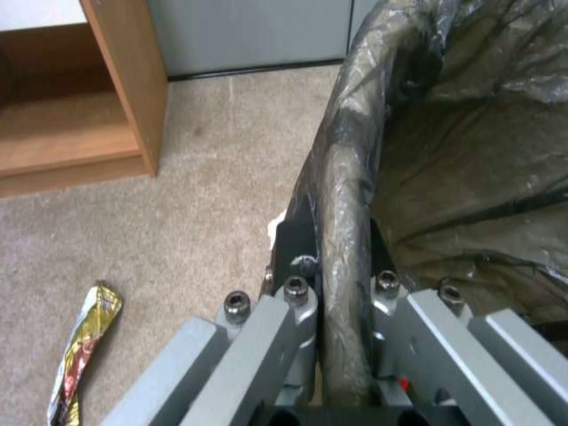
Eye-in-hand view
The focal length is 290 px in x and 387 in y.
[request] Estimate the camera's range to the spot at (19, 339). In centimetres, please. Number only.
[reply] 49.0
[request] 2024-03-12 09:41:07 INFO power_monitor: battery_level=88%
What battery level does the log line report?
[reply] 88%
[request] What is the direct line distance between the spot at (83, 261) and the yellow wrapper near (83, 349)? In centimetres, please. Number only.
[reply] 17.3
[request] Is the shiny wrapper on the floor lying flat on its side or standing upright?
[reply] lying on its side
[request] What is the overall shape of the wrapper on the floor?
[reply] long and narrow
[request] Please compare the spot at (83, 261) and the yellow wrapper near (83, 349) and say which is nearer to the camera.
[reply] yellow wrapper near (83, 349)
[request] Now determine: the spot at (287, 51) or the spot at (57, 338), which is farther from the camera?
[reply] spot at (287, 51)
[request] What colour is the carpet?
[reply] Beige
